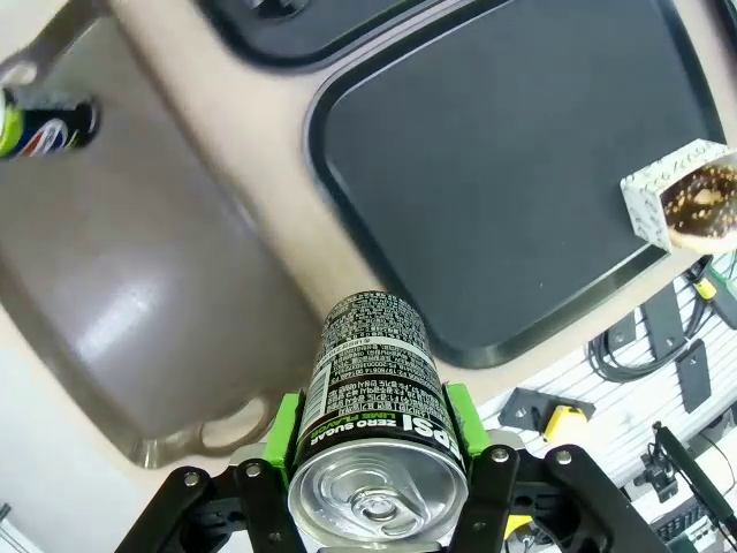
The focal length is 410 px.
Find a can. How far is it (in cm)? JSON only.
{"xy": [380, 471], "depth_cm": 9.7}
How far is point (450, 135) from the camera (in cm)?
28.3
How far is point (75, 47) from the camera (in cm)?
23.1
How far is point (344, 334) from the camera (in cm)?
14.9
